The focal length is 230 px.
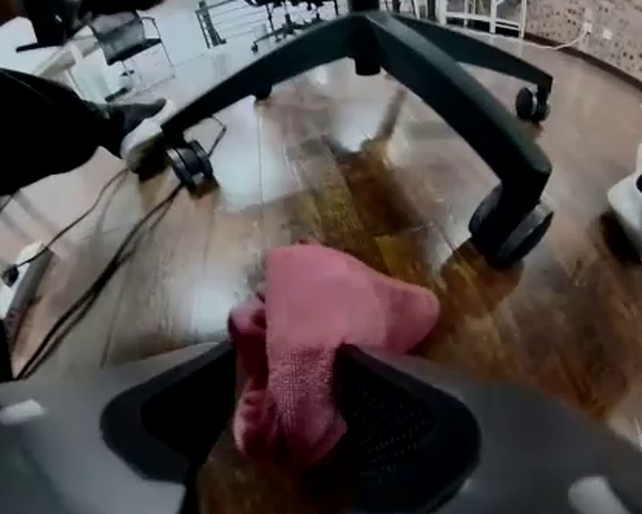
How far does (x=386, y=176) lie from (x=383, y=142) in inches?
3.52

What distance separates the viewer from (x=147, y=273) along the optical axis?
0.229 metres

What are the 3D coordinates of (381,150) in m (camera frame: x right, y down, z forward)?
(0.092, -0.153, 0.318)

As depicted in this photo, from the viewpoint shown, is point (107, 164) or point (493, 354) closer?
point (493, 354)

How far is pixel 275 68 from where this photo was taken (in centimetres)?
24.2

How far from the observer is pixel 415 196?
256mm

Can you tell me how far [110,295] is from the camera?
21.4cm

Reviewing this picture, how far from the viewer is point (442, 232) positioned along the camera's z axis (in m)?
0.224

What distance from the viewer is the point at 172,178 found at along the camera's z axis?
345 mm

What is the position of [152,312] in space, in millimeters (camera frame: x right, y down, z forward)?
(-170, 61, 201)

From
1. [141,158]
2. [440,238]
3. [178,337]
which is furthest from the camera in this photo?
[141,158]

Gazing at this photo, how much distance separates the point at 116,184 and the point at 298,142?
40.0cm

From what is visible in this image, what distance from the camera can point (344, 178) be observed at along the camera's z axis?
0.288 m

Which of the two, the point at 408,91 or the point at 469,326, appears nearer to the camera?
the point at 469,326

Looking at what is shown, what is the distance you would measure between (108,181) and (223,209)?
1.260 feet

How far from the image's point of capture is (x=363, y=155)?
1.033ft

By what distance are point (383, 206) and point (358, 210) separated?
28mm

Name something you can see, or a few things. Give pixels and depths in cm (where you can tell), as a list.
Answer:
- caster [508,227]: 16.9 cm
- pink cloth [327,303]
- black cable [121,255]
